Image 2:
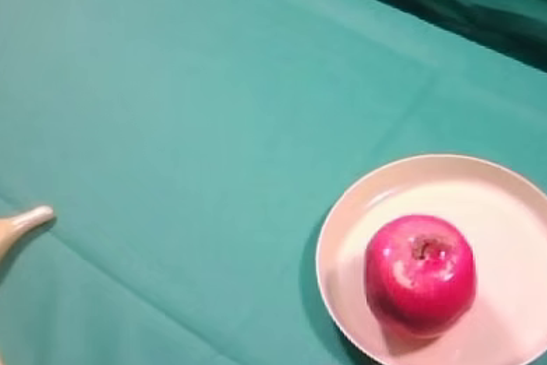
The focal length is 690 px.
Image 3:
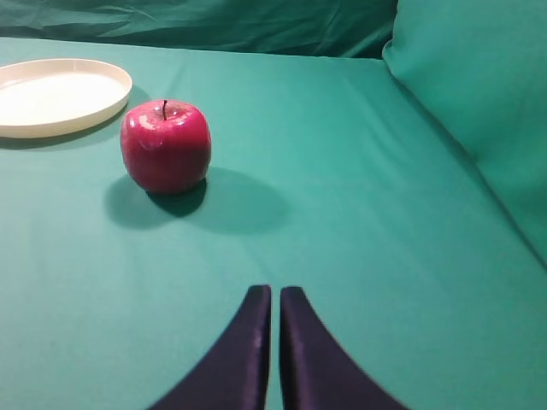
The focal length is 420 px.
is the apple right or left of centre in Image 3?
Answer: left
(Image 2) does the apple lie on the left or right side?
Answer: right
